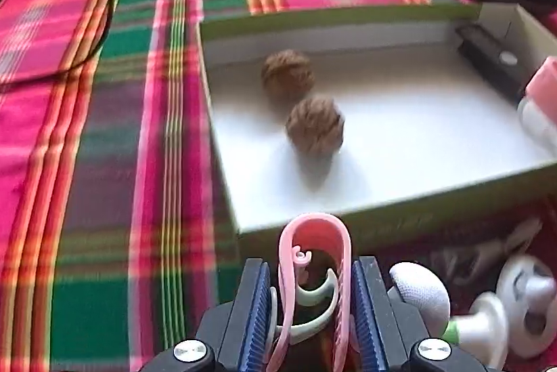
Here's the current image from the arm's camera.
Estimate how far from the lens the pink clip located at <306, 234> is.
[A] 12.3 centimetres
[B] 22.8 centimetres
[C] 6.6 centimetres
[A] 12.3 centimetres
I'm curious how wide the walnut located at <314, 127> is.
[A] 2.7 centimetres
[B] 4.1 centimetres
[A] 2.7 centimetres
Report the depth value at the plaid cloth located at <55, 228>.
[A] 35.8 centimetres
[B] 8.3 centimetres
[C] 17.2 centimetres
[C] 17.2 centimetres
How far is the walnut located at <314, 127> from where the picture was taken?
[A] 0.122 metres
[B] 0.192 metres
[B] 0.192 metres
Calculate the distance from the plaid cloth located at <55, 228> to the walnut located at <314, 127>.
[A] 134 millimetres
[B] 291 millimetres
[A] 134 millimetres
